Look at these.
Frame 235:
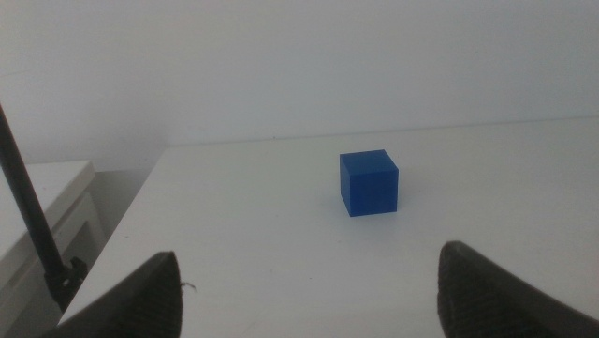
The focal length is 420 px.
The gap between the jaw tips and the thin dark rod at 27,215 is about 43.0 cm.
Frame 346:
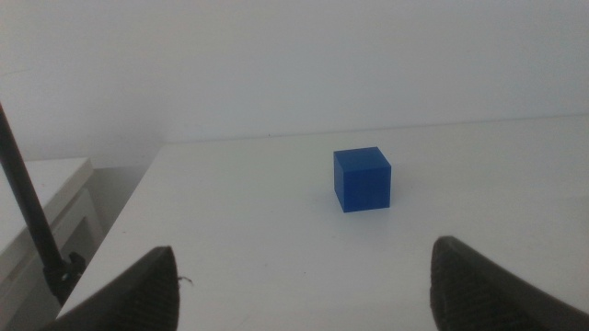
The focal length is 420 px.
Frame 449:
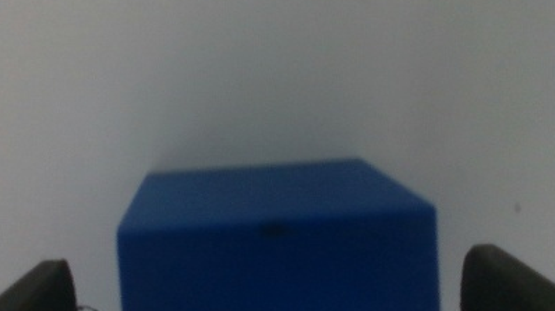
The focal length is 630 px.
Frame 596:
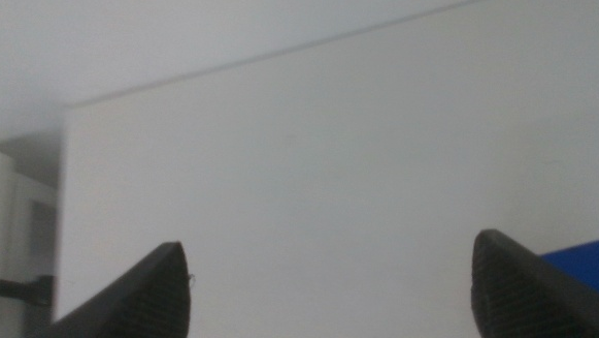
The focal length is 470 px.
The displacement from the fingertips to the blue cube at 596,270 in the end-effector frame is 15.7 cm to the right, 9.5 cm down and 12.8 cm forward.
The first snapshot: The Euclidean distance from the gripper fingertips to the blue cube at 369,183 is 31.3 cm.
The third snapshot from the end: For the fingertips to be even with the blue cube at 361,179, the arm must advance 28.8 cm.
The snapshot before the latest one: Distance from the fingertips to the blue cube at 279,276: 1.6 cm.
